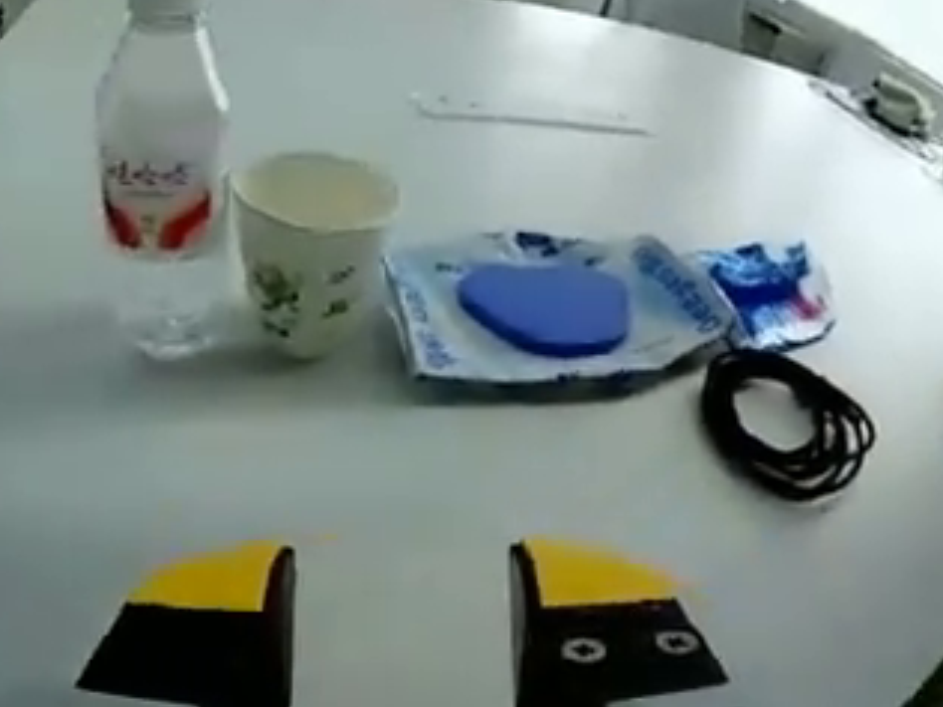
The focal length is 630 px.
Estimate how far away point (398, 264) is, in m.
0.34
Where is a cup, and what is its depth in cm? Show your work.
Pixel: (314, 305)
Edges: (310, 153), (334, 348)
Size in pixels = √((334 - 310)² + (348 - 153)²) = 196 px
Physical size ≈ 9.1 cm
Depth = focal length · physical size / size in pixels = 630 · 9.1 / 196 = 29.2 cm
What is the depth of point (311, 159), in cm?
28.7
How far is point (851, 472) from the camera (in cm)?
26.9
